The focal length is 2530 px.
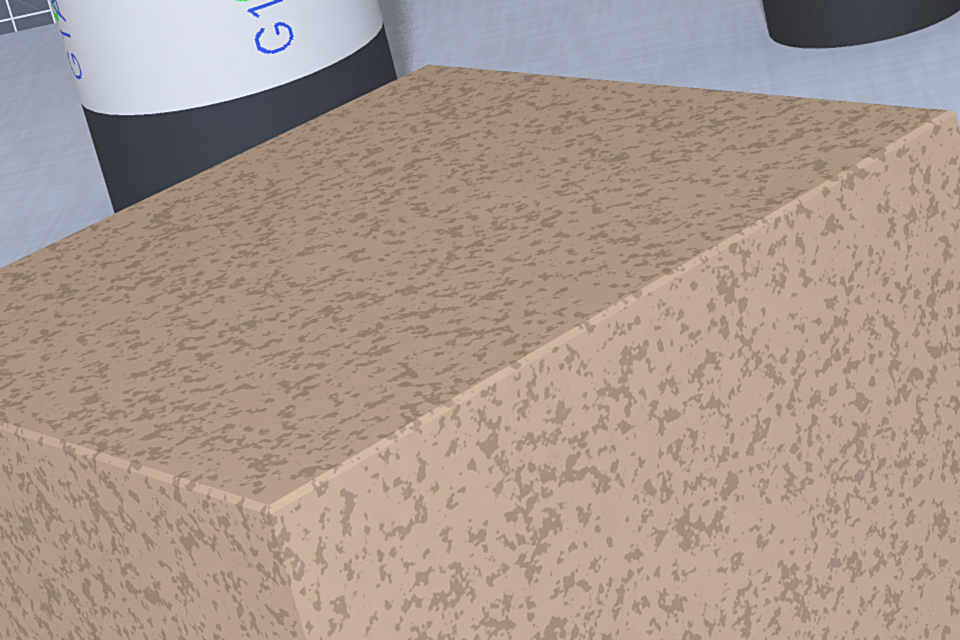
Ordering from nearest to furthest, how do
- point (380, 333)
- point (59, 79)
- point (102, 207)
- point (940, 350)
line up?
point (380, 333), point (940, 350), point (102, 207), point (59, 79)

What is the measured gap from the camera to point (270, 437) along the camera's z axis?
32.8cm

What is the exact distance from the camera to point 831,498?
37.6 centimetres

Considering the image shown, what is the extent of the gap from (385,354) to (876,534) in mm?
88

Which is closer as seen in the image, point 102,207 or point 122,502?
point 122,502

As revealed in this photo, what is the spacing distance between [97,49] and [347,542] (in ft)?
1.269

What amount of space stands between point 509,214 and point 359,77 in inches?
12.26

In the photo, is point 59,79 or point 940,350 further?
point 59,79

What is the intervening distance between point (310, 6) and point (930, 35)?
17.8 cm

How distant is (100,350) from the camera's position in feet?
1.222

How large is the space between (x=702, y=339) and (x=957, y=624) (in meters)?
0.079

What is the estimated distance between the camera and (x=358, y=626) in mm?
319

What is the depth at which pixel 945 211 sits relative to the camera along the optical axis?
0.385 metres

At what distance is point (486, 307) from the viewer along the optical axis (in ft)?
1.156

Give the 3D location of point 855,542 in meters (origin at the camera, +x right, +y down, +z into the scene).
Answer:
(0.057, 0.034, 0.382)

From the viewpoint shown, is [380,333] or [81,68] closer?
[380,333]

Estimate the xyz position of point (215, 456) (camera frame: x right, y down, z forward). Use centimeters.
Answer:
(-3.4, 1.8, 32.6)

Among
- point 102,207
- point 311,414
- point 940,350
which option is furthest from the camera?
point 102,207

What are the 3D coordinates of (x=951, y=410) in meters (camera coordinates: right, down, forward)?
(0.073, 0.014, 0.393)

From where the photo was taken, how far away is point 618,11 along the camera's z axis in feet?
2.683

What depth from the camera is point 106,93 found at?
68.5 cm

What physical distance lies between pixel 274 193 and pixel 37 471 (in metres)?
0.088

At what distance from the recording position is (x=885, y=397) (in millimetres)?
382
